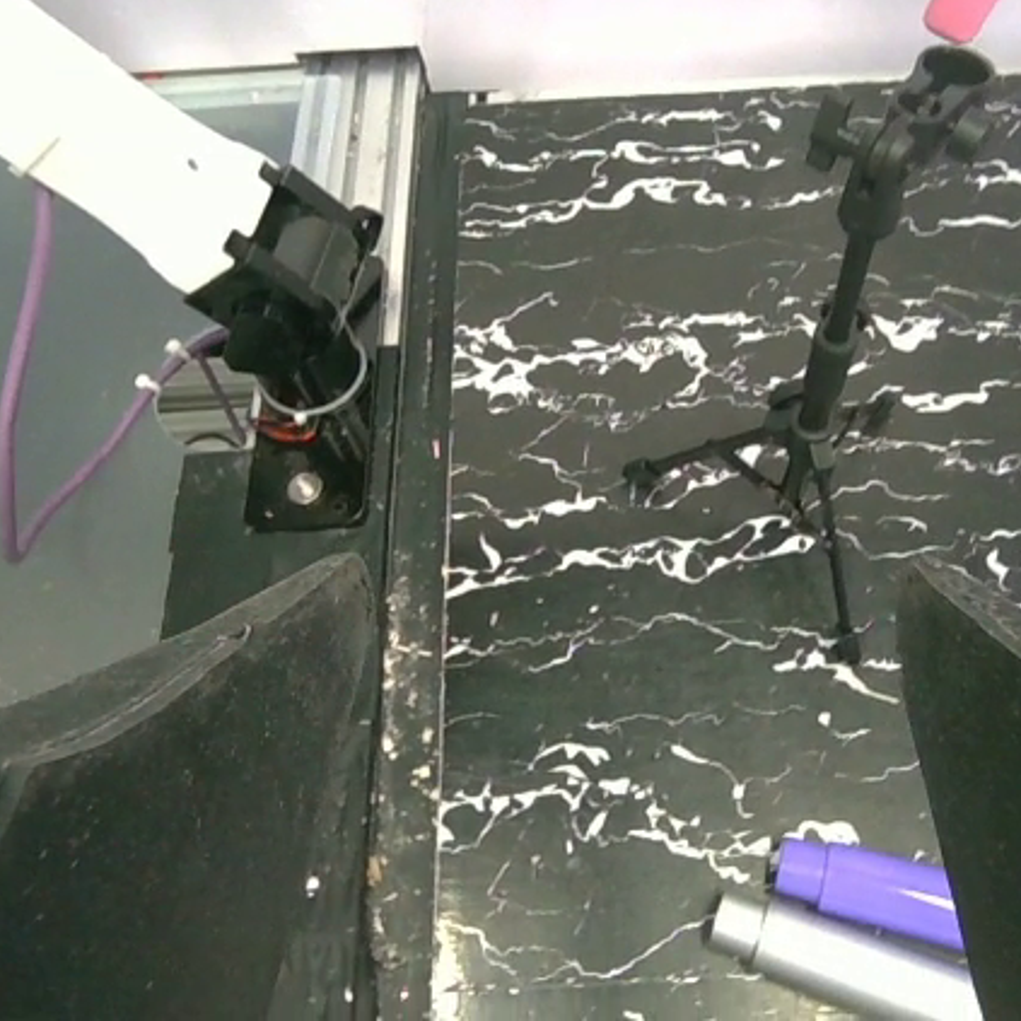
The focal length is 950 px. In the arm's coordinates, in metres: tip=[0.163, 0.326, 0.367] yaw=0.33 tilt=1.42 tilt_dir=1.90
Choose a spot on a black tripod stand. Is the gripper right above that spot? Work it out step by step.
Black tripod stand: pixel (843, 343)
Going straight down, the gripper lands at: (640, 886)
Error right in the image ≈ 0.086 m
Error up in the image ≈ 0.187 m
Image right, in the arm's axes = (cos(yaw), sin(yaw)) = (cos(0.33), sin(0.33)) = (0.946, 0.324)
Image up, in the arm's axes = (-sin(yaw), cos(yaw)) = (-0.324, 0.946)
Move = error right * image right + error up * image up = 0.086 * (0.946, 0.324) + 0.187 * (-0.324, 0.946) = (0.021, 0.205) m
Goal = tip + move = (0.163, 0.326) + (0.021, 0.205) = (0.184, 0.531) m
Length of the move = sqrt(0.021^2 + 0.205^2) = 0.206 m
Lined up (within 0.02 m)? 0.206 >= 0.02, so no
